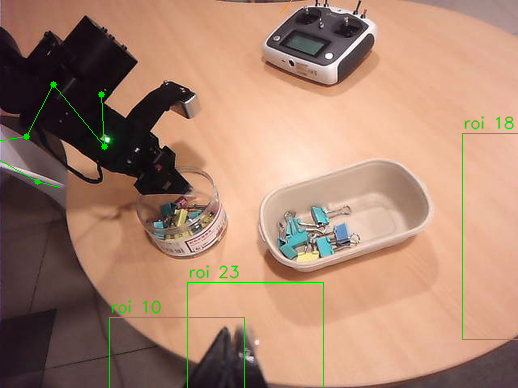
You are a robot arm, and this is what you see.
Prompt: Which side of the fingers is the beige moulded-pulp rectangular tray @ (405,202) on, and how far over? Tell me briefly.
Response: About 7 inches to the right, I think.

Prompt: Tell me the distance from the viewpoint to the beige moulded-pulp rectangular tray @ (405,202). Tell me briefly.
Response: Approximately 18 inches.

